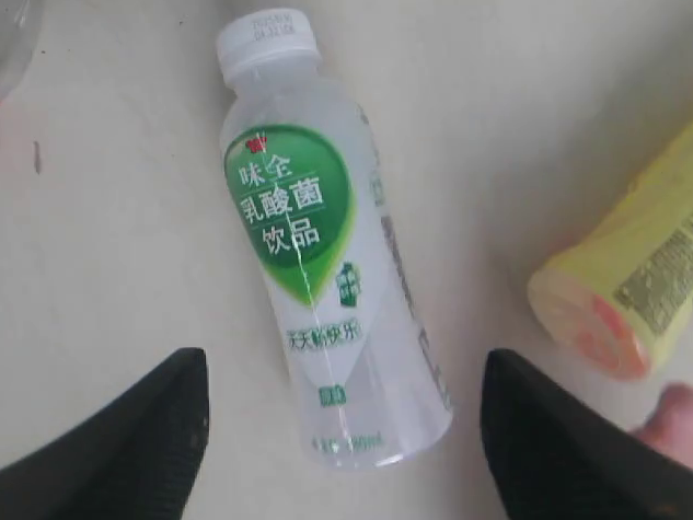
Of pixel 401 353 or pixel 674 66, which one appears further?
pixel 674 66

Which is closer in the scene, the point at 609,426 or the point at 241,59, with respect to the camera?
the point at 609,426

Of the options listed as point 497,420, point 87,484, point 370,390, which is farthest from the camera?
point 370,390

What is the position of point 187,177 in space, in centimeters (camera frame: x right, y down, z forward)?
(-7.3, -3.8, 24.8)

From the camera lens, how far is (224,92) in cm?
25.0

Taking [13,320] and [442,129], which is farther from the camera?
[442,129]

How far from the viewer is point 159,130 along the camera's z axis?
0.805ft

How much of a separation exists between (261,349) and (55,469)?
18.4 centimetres

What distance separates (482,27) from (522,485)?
240mm

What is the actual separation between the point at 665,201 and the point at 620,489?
200mm

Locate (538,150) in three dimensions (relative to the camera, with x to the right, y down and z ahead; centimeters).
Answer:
(10.0, -5.7, 28.2)

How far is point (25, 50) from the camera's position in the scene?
23.2 cm

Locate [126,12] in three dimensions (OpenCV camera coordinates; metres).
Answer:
(-0.099, -0.112, 0.242)

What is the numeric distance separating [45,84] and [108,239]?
0.073m

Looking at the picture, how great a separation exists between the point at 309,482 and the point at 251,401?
0.159 feet

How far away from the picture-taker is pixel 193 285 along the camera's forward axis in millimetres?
250

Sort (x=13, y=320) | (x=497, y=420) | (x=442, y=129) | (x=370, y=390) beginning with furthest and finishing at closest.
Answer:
(x=442, y=129) → (x=13, y=320) → (x=370, y=390) → (x=497, y=420)

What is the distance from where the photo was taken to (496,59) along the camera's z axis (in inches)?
10.89

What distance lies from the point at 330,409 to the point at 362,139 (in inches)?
4.04

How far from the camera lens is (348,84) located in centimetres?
26.2

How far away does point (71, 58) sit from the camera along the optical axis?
0.780 feet

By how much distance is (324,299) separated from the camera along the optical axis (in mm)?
200

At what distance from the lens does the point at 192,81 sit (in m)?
0.248
